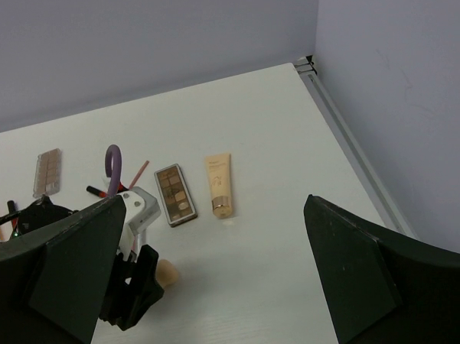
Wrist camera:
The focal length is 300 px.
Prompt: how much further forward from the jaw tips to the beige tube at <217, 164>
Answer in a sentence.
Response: The gripper's remaining advance to be level with the beige tube at <217, 164> is 11.3 inches.

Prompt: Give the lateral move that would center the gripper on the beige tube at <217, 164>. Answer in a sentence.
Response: Relative to the jaws, the side-to-side position of the beige tube at <217, 164> is 0.3 inches to the right.

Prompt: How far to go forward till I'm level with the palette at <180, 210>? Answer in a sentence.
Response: In the pointing direction, the distance still to close between the jaws and the palette at <180, 210> is 7.8 inches.

